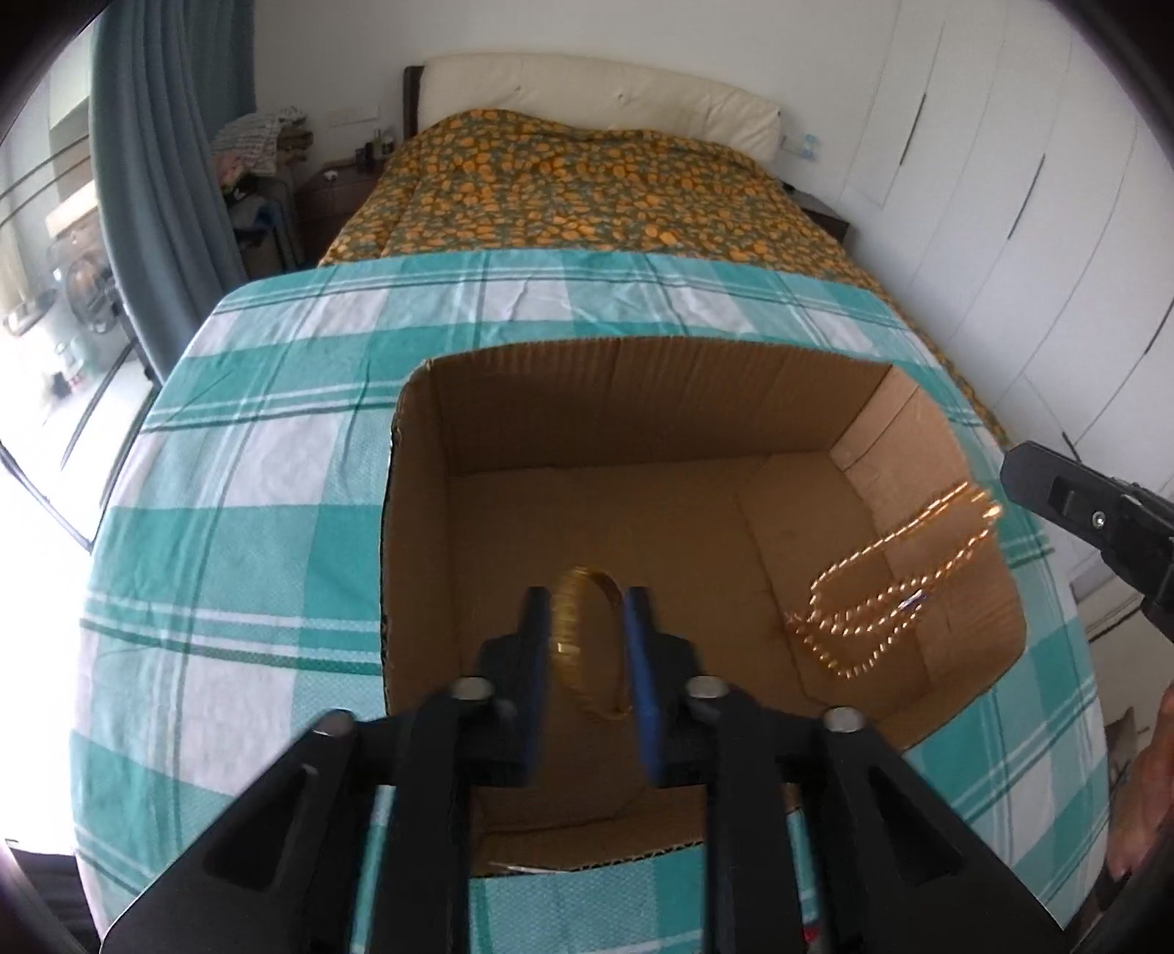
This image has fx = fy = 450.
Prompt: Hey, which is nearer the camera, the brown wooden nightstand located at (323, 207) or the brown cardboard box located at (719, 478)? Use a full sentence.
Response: Out of the brown wooden nightstand located at (323, 207) and the brown cardboard box located at (719, 478), closest to the camera is the brown cardboard box.

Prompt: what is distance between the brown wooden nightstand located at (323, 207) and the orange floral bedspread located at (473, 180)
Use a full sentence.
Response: Between the brown wooden nightstand located at (323, 207) and the orange floral bedspread located at (473, 180), the distance is 83.6 centimeters.

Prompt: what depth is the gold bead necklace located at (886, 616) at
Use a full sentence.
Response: The gold bead necklace located at (886, 616) sits 23.2 centimeters from the camera.

